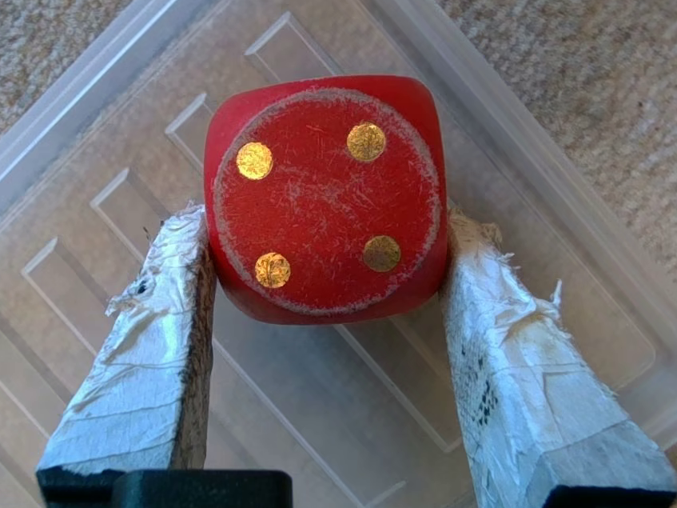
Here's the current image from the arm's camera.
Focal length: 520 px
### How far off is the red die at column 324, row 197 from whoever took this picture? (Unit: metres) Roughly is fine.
0.11 meters

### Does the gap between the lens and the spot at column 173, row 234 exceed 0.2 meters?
no

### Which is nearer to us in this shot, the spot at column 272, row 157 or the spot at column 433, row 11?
the spot at column 272, row 157

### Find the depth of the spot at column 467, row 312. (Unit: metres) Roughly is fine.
0.11 meters

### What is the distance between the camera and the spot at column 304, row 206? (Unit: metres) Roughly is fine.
0.11 meters

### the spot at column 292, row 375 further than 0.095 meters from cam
yes

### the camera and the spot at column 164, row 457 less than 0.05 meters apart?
no

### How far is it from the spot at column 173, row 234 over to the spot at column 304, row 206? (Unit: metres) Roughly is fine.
0.03 meters

